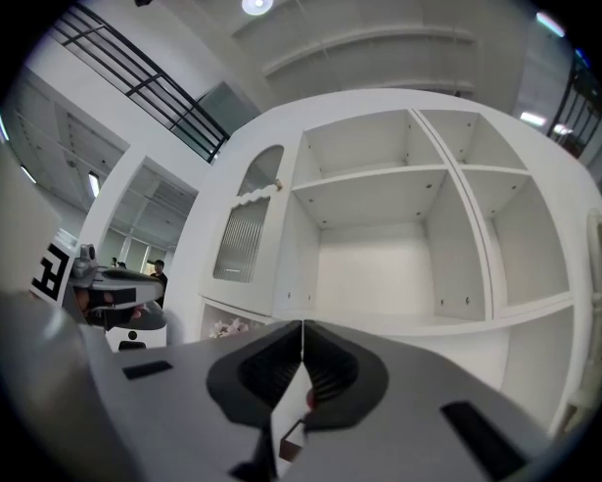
The z-distance from the camera to point (189,272) is 1020 mm.
A straight line from point (204,243) to the open shelves seen at (383,248) would be 1192 mm long.
Measured from the camera, point (310,260) is 471 mm away.
The segment joining point (339,155) and point (182,241) has a length of 1651 mm.
